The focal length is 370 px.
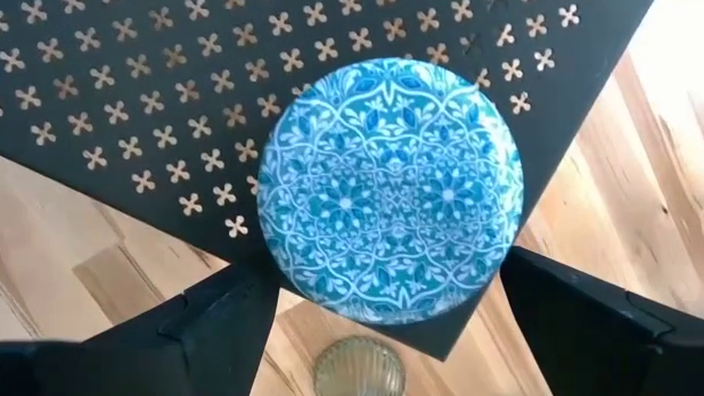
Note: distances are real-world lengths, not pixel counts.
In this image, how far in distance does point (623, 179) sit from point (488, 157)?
0.250 metres

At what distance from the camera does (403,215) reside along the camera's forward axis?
0.268 ft

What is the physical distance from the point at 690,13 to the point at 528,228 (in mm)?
185

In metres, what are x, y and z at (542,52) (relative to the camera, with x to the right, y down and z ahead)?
(0.060, -0.046, 0.114)

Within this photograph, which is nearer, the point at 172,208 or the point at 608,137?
the point at 172,208

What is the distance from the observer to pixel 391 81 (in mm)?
79

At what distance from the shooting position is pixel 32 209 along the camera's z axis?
0.255m

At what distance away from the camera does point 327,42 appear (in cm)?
11.2

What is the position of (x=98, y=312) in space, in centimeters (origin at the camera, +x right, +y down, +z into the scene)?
(-17.9, 8.1, 26.5)

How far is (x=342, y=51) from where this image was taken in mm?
112

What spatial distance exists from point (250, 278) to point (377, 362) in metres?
0.223

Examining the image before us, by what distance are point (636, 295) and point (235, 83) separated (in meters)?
0.114

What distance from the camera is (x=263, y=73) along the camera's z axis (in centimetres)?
11.3

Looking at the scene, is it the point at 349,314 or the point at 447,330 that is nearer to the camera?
the point at 349,314

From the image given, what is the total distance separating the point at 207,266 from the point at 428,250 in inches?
8.62

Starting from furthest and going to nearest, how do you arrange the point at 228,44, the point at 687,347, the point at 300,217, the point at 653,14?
the point at 653,14
the point at 228,44
the point at 300,217
the point at 687,347

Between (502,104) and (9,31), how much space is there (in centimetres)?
14.9

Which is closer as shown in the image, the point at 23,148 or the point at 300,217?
the point at 300,217

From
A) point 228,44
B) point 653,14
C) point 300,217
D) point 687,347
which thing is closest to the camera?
point 687,347

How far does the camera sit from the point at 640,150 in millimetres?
261

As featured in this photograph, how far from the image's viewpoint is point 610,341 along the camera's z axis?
6.6cm

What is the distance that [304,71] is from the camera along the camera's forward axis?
113 millimetres

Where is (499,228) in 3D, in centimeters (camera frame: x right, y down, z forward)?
(3.3, 0.7, 8.2)
